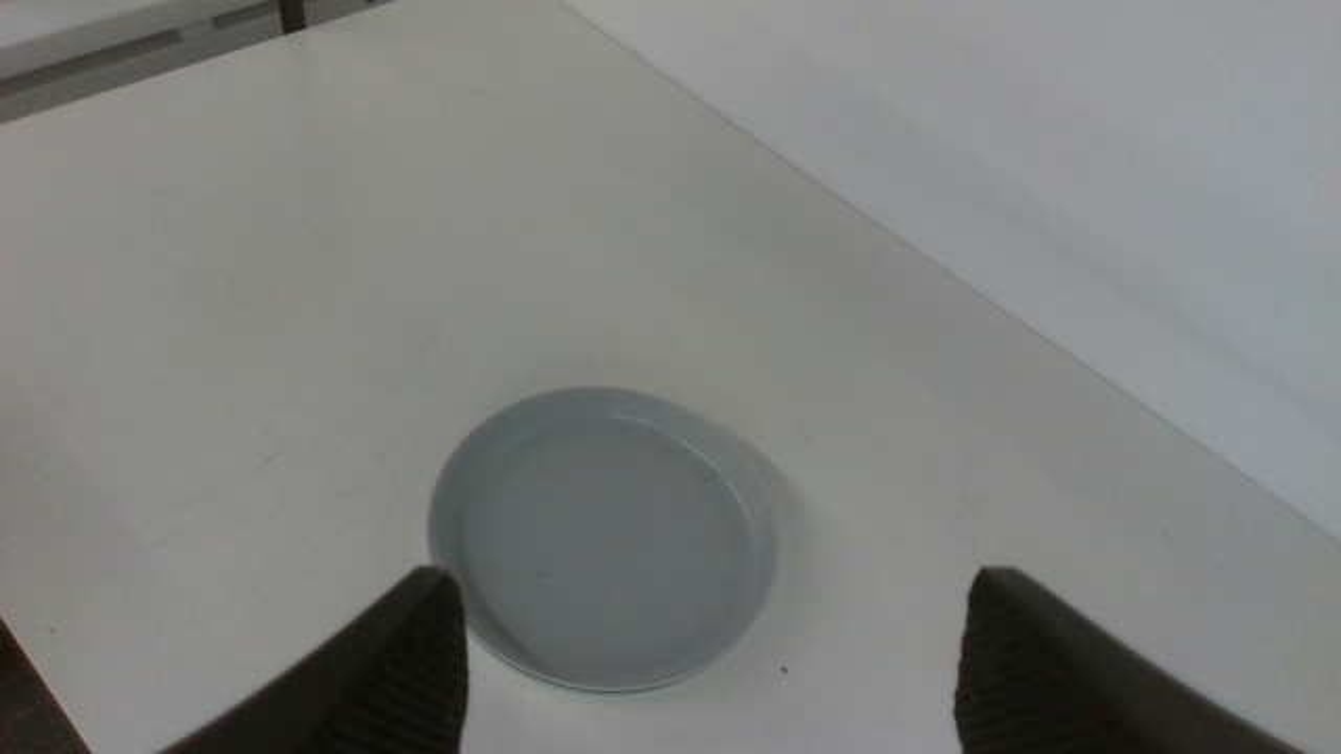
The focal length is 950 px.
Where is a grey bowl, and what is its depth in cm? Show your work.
Pixel: (602, 535)
Opposite edges: (430, 540), (776, 540)
Span in the image = 776 - 430 = 346 px
Physical span ≈ 18.6 cm
Distance = focal length × physical span / span in the image = 950 × 18.6 / 346 = 51.1 cm
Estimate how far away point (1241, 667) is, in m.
0.536
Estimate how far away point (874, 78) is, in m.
0.676
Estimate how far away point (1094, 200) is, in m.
0.609
